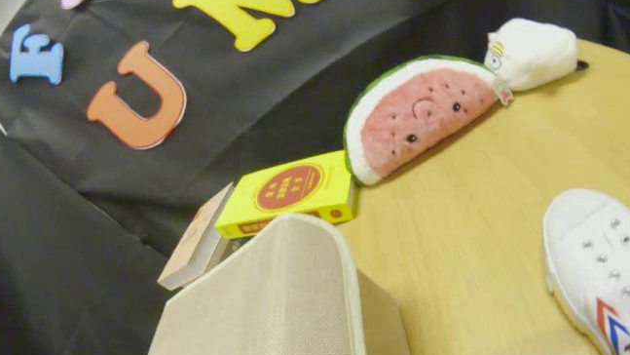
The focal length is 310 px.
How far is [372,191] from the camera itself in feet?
1.671

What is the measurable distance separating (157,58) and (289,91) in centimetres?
39.2

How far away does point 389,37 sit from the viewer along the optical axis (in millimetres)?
641

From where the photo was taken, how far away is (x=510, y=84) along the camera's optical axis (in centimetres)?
42.6

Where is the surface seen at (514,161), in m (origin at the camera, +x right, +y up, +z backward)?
(0.255, 0.040, -0.349)

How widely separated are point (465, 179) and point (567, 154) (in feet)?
0.492

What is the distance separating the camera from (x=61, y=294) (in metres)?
0.635

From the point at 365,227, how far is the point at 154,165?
2.348ft

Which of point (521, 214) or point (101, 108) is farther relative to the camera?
point (101, 108)

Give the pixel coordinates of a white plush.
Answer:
[533, 54]

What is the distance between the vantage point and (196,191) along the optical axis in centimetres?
90.0

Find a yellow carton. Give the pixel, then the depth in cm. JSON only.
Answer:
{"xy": [289, 190], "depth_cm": 55.3}

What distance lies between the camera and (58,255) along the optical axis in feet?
2.286

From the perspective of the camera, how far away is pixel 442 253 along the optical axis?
316 mm

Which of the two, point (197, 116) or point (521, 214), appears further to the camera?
point (197, 116)

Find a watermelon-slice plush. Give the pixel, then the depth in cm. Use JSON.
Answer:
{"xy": [416, 117], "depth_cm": 44.1}

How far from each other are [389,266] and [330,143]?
491 millimetres

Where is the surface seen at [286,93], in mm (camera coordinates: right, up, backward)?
(-67, 241, -745)

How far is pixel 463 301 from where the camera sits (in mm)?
247

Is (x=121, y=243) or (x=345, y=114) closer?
(x=345, y=114)

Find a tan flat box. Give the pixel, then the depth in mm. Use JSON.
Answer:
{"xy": [195, 239], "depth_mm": 593}
